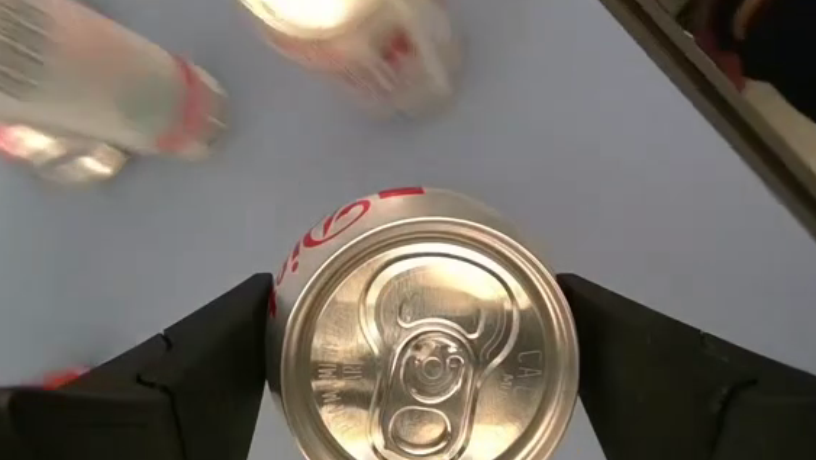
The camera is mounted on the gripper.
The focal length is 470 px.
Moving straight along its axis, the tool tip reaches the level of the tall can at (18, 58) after 7.4 centimetres.
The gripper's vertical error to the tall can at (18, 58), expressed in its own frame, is 5.1 centimetres up.
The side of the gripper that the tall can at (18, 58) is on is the left.
